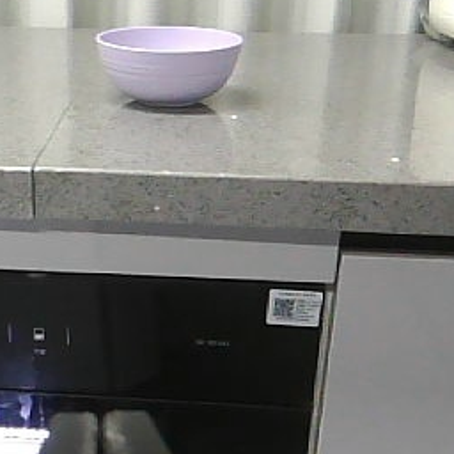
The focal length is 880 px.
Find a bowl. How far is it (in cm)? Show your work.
Location: (164, 64)
Edge pixels: (103, 66), (233, 66)
Size in pixels = 233 - 103 = 130 px
Actual size ≈ 11.5 cm
Distance from the camera = focal length × actual size / size in pixels = 880 × 11.5 / 130 = 77.8 cm
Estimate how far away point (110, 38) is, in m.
0.84
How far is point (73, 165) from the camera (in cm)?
64.4
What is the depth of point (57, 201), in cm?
64.4
